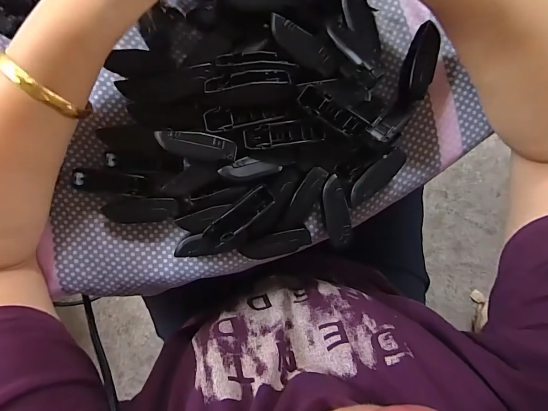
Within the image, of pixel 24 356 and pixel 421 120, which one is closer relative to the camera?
pixel 24 356

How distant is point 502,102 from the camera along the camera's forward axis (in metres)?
0.245

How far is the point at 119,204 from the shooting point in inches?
10.11

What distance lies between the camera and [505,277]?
256 mm

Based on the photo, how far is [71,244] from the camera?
0.261 meters

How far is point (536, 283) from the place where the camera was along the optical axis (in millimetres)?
226

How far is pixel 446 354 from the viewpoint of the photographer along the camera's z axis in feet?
0.792

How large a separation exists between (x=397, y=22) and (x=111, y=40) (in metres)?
0.206

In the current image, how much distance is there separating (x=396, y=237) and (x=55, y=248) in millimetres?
457

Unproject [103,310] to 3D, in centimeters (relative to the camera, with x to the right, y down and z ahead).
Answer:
(-54.5, 33.4, 108.8)

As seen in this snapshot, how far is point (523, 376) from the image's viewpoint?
204 millimetres

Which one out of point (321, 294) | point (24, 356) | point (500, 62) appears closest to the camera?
point (24, 356)

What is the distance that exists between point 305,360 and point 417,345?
8.5cm

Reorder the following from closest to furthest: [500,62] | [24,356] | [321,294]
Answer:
[24,356], [500,62], [321,294]

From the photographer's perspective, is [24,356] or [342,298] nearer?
[24,356]

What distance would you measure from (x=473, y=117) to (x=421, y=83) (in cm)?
5.7

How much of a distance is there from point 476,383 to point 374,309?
0.088 meters

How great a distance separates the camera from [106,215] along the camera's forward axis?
0.259 m

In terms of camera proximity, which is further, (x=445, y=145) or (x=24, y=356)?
(x=445, y=145)

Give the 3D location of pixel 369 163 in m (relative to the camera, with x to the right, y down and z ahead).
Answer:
(0.070, -0.031, 0.258)

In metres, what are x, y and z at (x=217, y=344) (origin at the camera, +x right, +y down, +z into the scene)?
(-0.044, 0.109, 0.272)

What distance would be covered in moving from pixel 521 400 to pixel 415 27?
251mm

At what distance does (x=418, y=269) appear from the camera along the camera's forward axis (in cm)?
55.8
